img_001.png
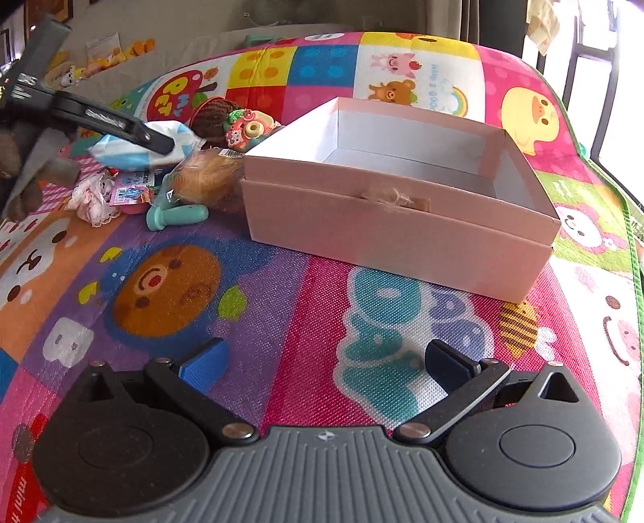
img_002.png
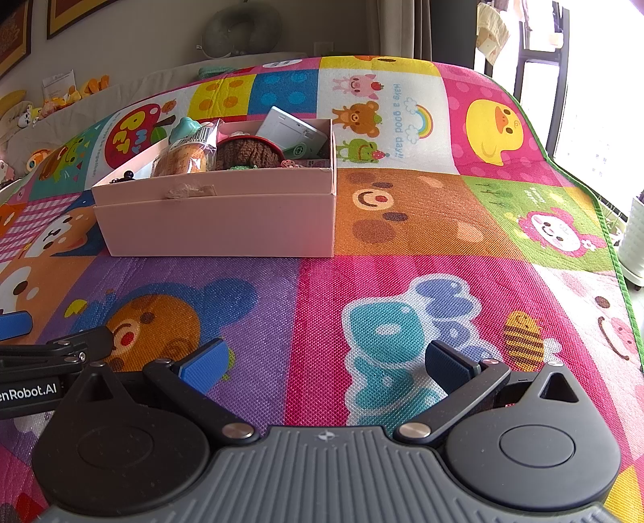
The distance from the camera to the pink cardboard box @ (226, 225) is 7.9 inches.
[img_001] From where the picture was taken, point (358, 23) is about 35.2 inches away.
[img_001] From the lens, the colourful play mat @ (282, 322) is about 6.7 inches away.
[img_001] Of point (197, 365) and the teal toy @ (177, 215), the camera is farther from the teal toy @ (177, 215).
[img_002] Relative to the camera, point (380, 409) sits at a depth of 5.1 inches.
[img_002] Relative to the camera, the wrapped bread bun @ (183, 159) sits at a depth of 8.2 inches.
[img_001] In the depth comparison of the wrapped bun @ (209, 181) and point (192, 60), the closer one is the wrapped bun @ (209, 181).
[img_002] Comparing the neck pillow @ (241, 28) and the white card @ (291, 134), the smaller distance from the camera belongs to the white card.
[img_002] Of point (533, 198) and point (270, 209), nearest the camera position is point (270, 209).
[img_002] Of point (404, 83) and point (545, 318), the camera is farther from point (404, 83).
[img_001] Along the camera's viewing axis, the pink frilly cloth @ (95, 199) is 8.8 inches out.
